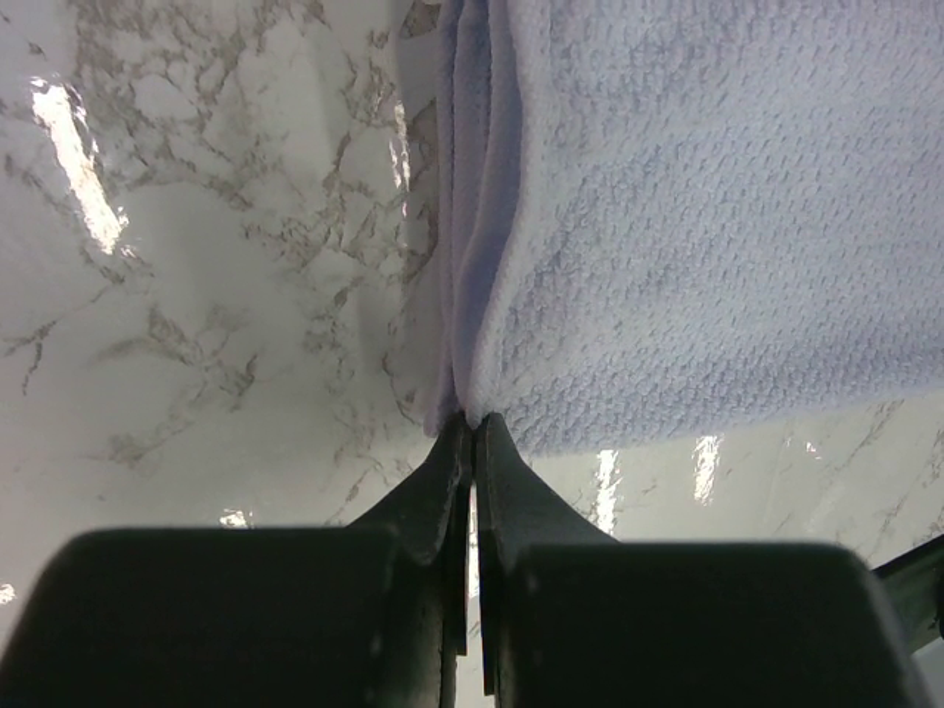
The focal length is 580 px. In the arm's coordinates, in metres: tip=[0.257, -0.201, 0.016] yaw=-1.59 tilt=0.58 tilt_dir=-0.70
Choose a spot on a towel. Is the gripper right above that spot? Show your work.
Towel: pixel (693, 207)
Where the gripper would land: (463, 414)
Offset right in the picture ≈ 0.063 m
Offset up in the picture ≈ 0.051 m
Picture right, in the arm's axes = (cos(yaw), sin(yaw)) = (cos(-1.59), sin(-1.59)) = (-0.019, -1.000)
Picture up, in the arm's axes = (-sin(yaw), cos(yaw)) = (1.000, -0.019)
Move = offset right × picture right + offset up × picture up = 0.063 × (-0.019, -1.000) + 0.051 × (1.000, -0.019) = (0.050, -0.064) m
New position = tip + move = (0.257, -0.201) + (0.050, -0.064) = (0.307, -0.265) m
Length of the move = √(0.050² + (-0.064)²) = 0.081 m
Lined up (within 0.02 m)? 0.081 ≥ 0.02, so no
